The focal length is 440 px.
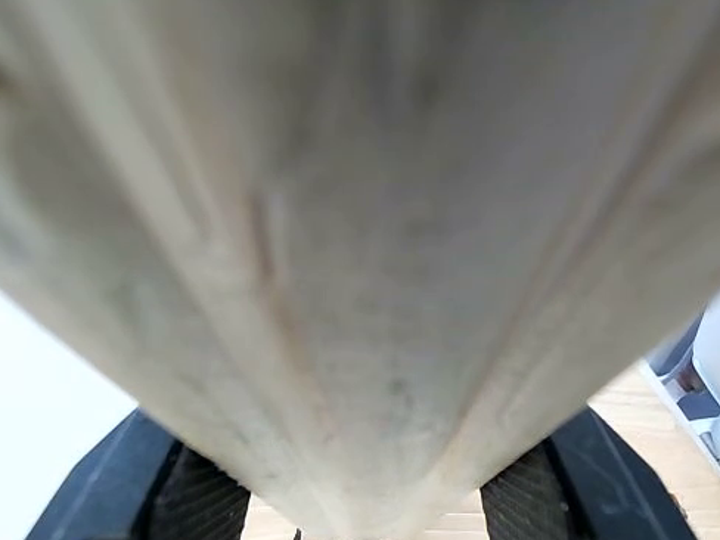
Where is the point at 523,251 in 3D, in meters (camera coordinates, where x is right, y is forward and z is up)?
(0.014, 0.039, 0.002)

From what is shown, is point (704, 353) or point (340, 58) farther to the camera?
point (704, 353)

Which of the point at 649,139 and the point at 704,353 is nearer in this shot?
the point at 649,139

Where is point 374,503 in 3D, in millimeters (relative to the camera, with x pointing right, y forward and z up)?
(2, 75, -40)

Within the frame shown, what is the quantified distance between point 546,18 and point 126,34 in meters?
0.027

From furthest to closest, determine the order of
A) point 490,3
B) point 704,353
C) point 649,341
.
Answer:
point 704,353
point 649,341
point 490,3

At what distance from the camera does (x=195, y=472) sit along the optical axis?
62 millimetres

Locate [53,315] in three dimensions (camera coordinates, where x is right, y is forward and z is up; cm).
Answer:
(-3.1, 4.7, -0.5)

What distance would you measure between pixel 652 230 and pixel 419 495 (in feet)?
0.181

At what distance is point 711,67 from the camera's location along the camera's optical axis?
3.2 cm

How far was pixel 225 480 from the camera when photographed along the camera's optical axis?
0.069m

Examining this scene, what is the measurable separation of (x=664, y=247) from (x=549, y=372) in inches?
0.73

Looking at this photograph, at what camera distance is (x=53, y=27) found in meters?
0.032

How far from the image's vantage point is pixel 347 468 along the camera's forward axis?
0.065 m

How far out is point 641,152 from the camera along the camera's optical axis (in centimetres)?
3.5

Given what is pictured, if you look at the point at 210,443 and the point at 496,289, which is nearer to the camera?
the point at 496,289

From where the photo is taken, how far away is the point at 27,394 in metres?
0.264

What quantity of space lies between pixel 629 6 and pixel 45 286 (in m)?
0.053

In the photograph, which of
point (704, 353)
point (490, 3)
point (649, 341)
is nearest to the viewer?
point (490, 3)

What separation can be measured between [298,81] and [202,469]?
56mm

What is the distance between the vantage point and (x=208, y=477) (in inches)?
2.57

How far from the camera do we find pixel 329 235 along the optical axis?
0.039 m

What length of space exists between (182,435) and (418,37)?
58 millimetres
